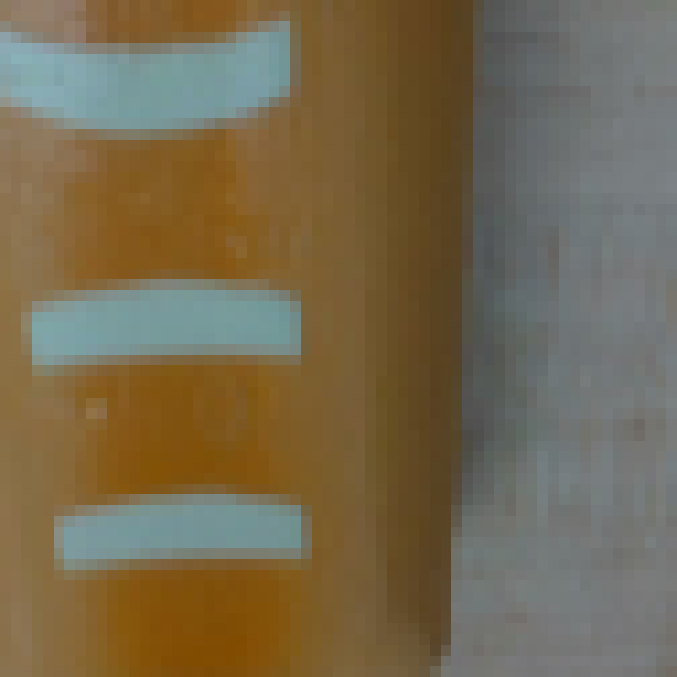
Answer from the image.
<question>quick check: the toast at pixel (188, 198) or the spot at (521, 617) closer to cam?
A) the spot at (521, 617)
B) the toast at pixel (188, 198)</question>
<answer>B</answer>
<question>How distant is the spot at (521, 617) from the toast at pixel (188, 198)?
A) 13.5 cm
B) 6.3 cm</question>
<answer>B</answer>
<question>what is distance of the spot at (478, 456) to the camera
A) 13.0 cm
B) 26.5 cm
C) 109.3 cm
D) 53.8 cm</question>
<answer>A</answer>
